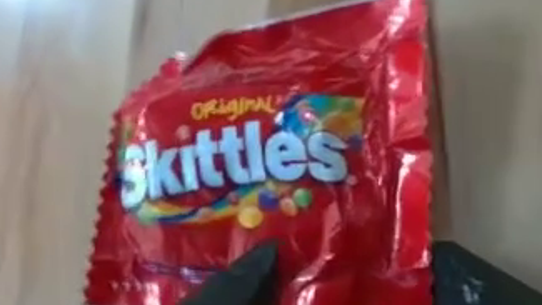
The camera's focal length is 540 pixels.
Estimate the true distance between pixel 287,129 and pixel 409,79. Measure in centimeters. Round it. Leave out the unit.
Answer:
3
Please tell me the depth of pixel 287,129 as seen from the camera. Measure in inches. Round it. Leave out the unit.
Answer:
5
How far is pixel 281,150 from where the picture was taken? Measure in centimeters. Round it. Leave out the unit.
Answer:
12
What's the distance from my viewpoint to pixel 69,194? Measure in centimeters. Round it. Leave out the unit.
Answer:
15
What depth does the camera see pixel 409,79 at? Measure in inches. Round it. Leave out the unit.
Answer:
4
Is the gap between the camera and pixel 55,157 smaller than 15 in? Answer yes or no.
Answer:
Yes.
